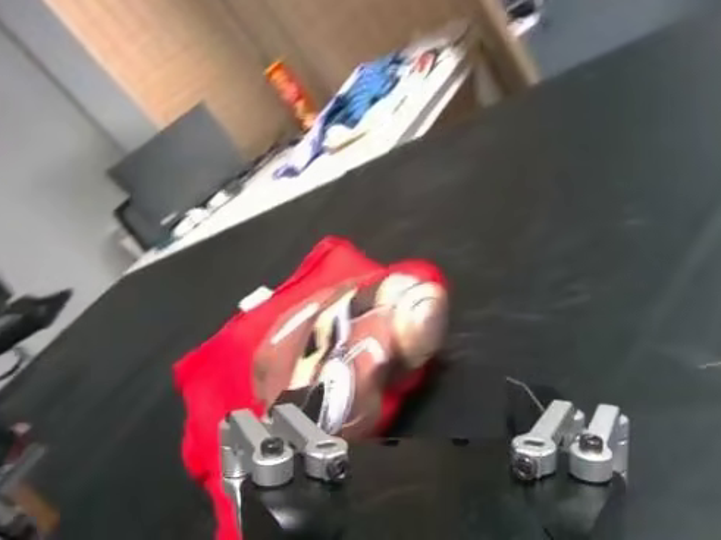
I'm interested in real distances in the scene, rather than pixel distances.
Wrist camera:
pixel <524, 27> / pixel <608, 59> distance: 425.6 cm.
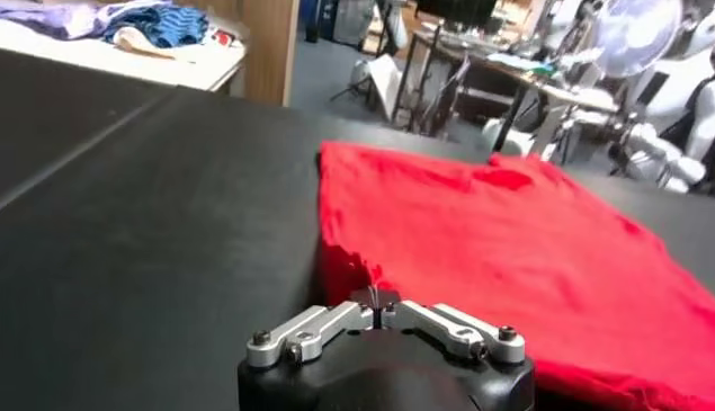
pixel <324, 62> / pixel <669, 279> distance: 468.7 cm.
